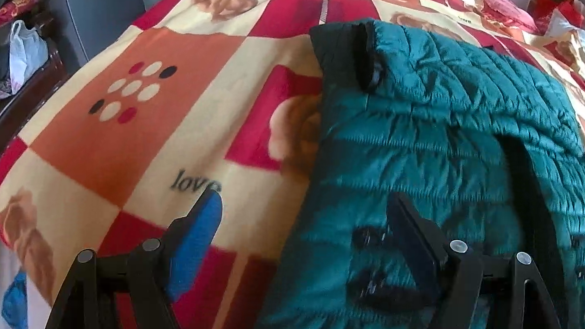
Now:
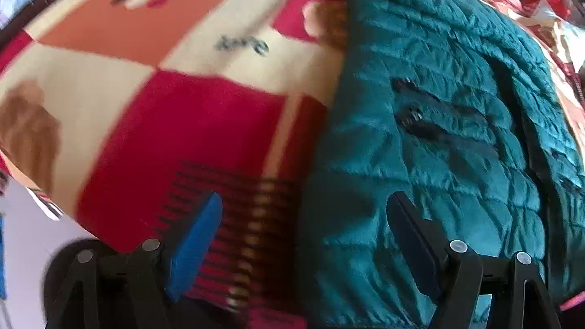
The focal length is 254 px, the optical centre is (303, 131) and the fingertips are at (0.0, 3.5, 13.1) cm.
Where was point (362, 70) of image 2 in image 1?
[315, 226]
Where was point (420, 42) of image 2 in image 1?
[406, 151]
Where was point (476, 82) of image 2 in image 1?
[479, 191]
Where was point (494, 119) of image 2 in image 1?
[493, 246]
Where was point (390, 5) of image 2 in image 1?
[370, 100]
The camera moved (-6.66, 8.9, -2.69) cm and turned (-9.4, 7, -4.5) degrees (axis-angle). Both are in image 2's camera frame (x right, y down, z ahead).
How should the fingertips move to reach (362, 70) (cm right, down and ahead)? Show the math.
In image 1: (315, 226)
Lens distortion: small
Without the rotation = (315, 226) rotated by (9.4, -7, 4.5) degrees = (278, 181)
Shift in y = 181 - 70 = 111 px
Pixels from centre = 181 - 131 = 50 px
Depth = (focal length * move down - pixels from centre * move ahead) / shift = (254 * 8.9 - 50 * (-2.69)) / 111 = (2260.6 - (-134.5)) / 111 = 2395.1 / 111 = 21.6 cm
Right of the camera ~ 5.2 cm
Down from the camera ~ -5.4 cm
From the fingertips = (right, down, depth) - fingertips = (5.2, -5.4, 21.6) - (0.0, 3.5, 13.1) = (5.2, -8.9, 8.5) cm
Between the fingers? no
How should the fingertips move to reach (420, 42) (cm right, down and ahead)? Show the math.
In image 1: (406, 151)
Lens distortion: too large to triangulate
Estimated depth ~ 25.0 cm
Right of the camera ~ 13.2 cm
Down from the camera ~ -10.1 cm
From the fingertips = (right, down, depth) - fingertips = (13.2, -10.1, 25.0) - (0.0, 3.5, 13.1) = (13.2, -13.6, 11.9) cm
Between the fingers? no
